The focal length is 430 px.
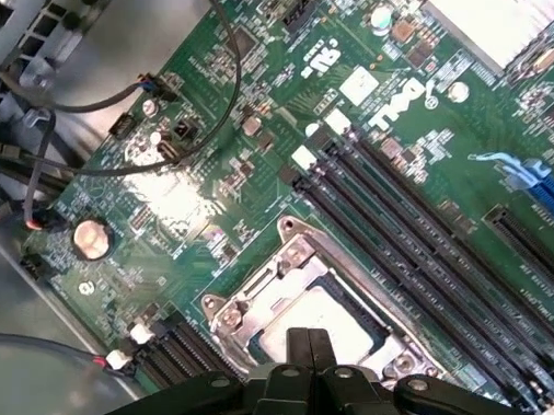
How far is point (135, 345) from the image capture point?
20.6 cm

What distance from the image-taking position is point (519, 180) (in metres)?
0.17

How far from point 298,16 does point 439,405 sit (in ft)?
0.52

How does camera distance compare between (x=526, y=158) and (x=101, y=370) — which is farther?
(x=101, y=370)

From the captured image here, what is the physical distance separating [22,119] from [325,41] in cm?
17.3

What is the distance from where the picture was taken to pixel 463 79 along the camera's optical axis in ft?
0.60

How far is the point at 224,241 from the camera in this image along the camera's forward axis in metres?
0.21

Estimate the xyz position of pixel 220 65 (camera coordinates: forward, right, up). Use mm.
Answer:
(204, -26, 66)

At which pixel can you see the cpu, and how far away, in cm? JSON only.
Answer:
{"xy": [320, 318], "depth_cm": 19.6}

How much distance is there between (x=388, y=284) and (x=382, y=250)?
1.6 centimetres

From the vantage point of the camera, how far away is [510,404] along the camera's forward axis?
0.607 feet

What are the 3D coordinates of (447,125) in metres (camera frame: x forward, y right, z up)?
(0.186, 0.073, 0.035)

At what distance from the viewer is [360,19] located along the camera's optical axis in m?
0.19

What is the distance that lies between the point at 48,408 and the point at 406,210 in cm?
17.8

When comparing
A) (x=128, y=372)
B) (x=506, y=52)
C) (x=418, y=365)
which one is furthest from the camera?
(x=128, y=372)

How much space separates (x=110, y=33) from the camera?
9.04 inches

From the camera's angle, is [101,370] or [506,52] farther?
[101,370]

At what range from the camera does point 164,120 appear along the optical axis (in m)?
0.21
